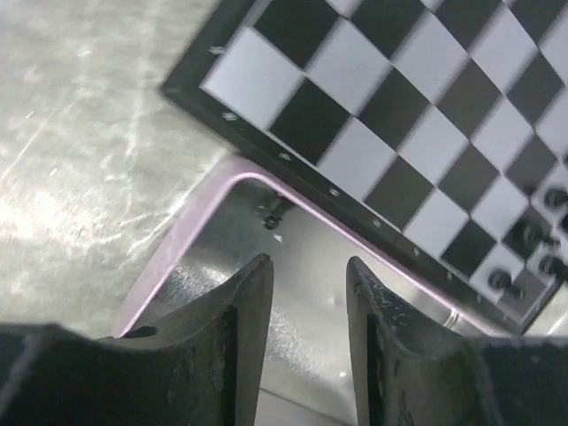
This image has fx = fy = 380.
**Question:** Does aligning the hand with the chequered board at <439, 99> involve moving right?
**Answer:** yes

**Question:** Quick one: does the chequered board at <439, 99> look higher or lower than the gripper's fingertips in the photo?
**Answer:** higher

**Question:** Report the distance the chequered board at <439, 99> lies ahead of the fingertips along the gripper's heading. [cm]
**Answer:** 9.4cm

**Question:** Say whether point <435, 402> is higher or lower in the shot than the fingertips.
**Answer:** lower

